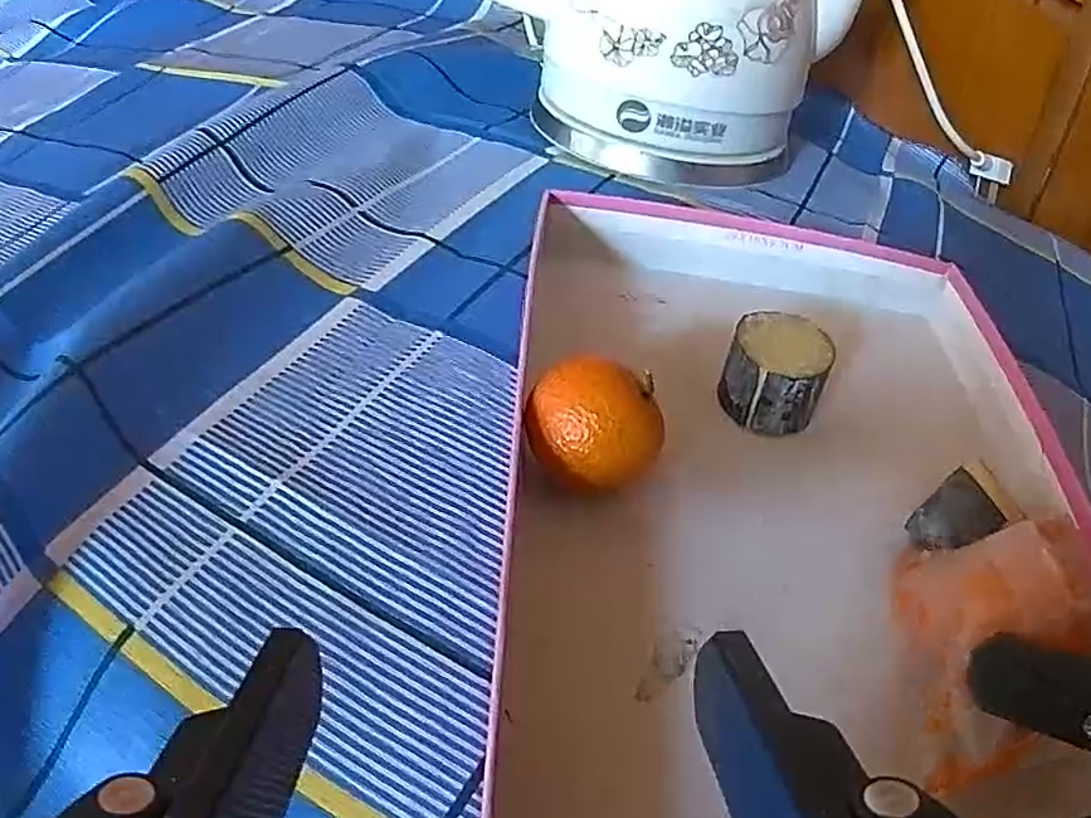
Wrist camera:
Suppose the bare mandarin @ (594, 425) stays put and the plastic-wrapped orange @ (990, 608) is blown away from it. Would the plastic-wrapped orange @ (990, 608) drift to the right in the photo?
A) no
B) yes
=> B
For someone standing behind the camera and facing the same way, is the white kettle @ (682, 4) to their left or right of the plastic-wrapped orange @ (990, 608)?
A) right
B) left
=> B
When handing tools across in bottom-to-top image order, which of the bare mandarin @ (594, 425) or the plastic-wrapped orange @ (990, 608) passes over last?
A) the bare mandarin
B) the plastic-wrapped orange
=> A
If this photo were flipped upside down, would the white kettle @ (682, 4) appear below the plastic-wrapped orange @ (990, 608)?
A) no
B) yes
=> B
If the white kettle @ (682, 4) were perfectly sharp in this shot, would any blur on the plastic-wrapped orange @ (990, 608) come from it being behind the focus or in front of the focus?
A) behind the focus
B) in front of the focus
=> B
